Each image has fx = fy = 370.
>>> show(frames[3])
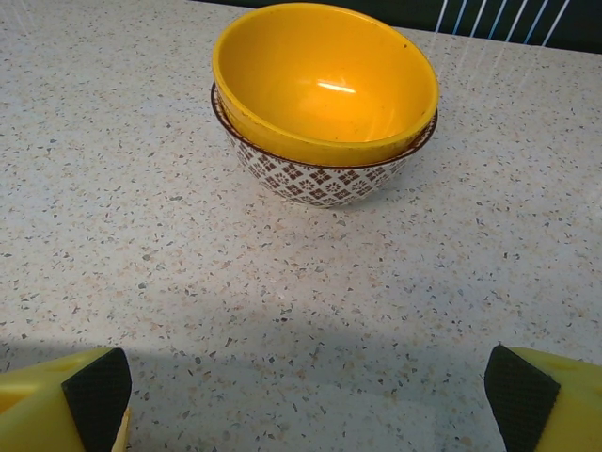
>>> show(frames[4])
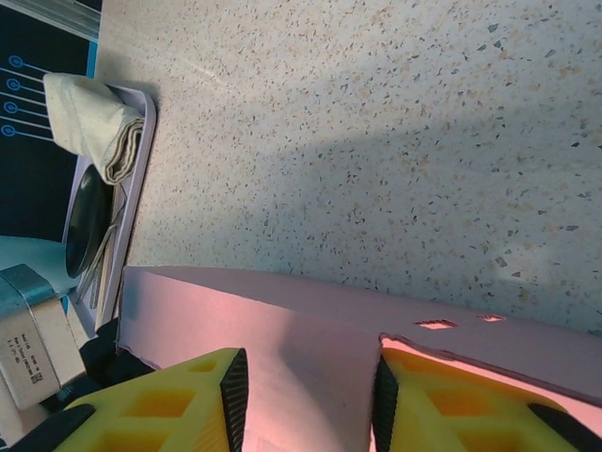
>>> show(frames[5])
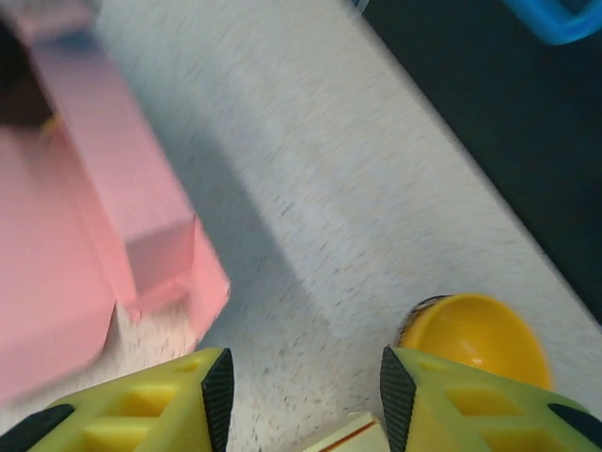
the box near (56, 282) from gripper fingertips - 22.6 cm
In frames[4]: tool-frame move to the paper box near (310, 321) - 0.1 cm to the right / 1.0 cm up / 0.5 cm forward
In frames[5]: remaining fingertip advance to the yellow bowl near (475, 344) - 14.0 cm
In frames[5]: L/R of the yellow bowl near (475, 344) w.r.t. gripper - right
